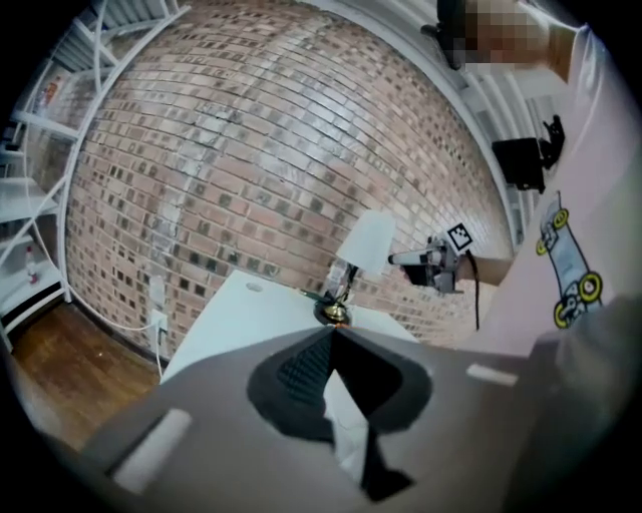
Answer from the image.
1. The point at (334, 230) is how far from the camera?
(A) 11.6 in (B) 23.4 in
B
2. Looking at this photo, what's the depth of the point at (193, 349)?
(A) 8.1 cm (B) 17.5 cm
B
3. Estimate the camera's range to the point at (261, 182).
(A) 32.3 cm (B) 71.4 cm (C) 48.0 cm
C
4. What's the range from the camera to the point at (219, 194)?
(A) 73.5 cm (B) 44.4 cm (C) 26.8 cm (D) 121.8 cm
B
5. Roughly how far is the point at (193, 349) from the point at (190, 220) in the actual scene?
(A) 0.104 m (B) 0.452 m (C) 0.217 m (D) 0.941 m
B
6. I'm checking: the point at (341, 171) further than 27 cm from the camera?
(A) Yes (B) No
A
